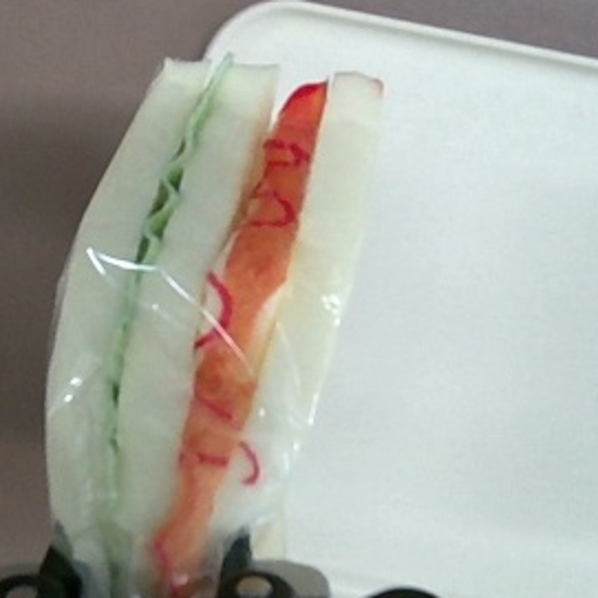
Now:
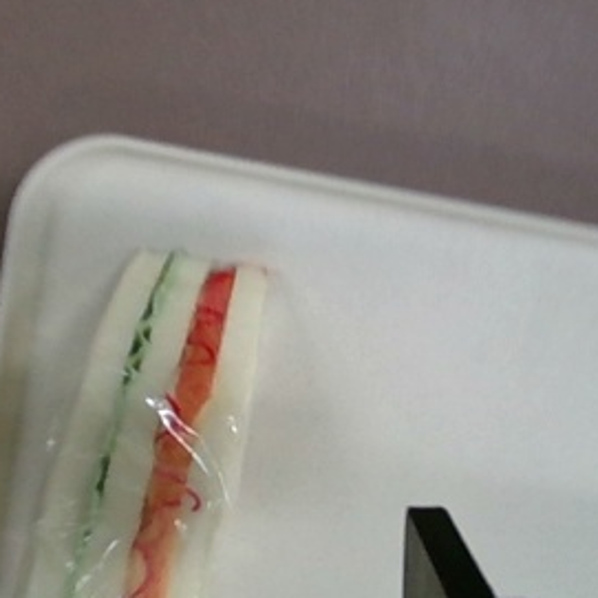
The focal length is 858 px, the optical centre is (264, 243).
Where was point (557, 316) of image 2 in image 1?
out of view
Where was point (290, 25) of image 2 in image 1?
out of view
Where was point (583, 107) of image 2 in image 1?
out of view
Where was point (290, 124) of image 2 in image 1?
out of view
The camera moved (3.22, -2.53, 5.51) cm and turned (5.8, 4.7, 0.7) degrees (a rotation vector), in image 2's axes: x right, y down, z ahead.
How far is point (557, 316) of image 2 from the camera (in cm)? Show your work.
Match in image 1: out of view, so can't triangulate
Depth by eye ≈ 30.8 cm
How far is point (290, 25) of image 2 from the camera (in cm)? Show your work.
Match in image 1: out of view, so can't triangulate
Depth by eye ≈ 29.5 cm
